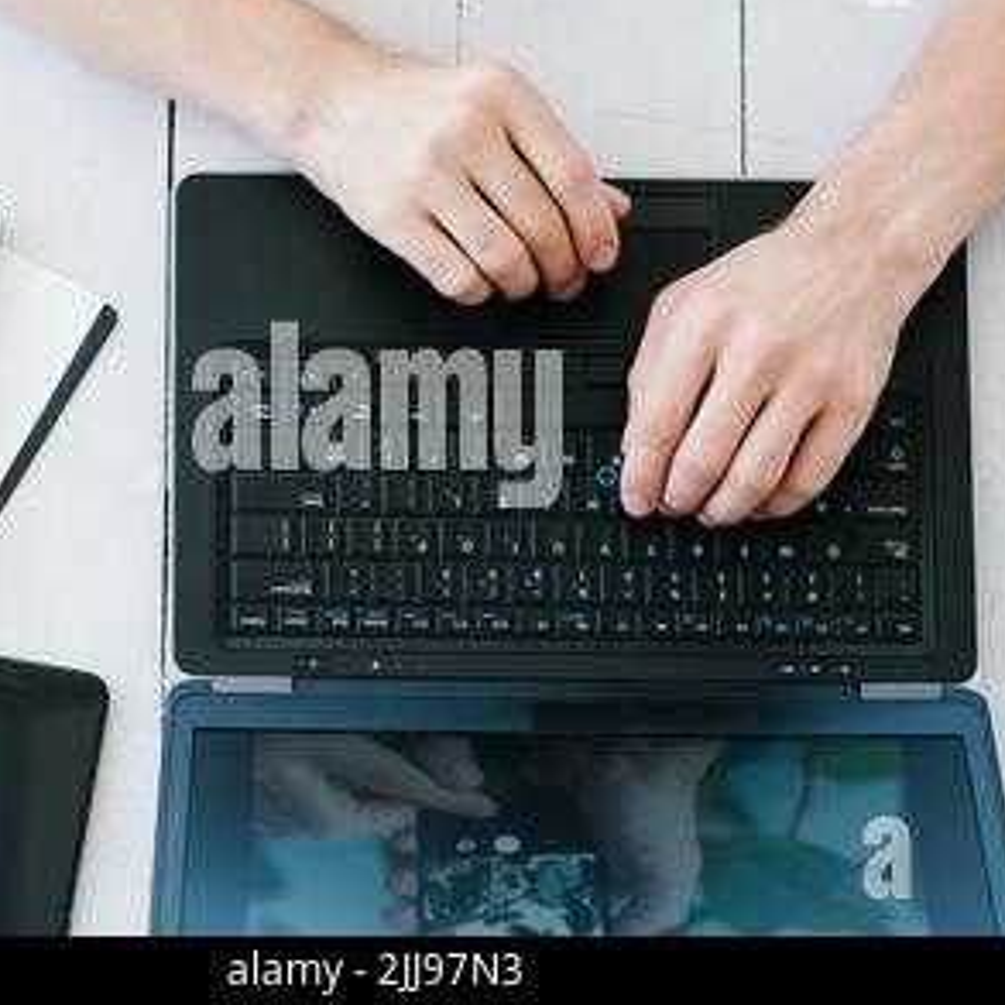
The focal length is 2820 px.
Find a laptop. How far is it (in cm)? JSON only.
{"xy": [547, 615], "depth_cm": 120.1}
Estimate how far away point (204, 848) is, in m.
1.199
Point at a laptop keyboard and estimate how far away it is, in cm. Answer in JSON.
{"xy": [574, 553], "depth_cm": 120.1}
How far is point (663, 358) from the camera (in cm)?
117.8
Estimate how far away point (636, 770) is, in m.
1.202
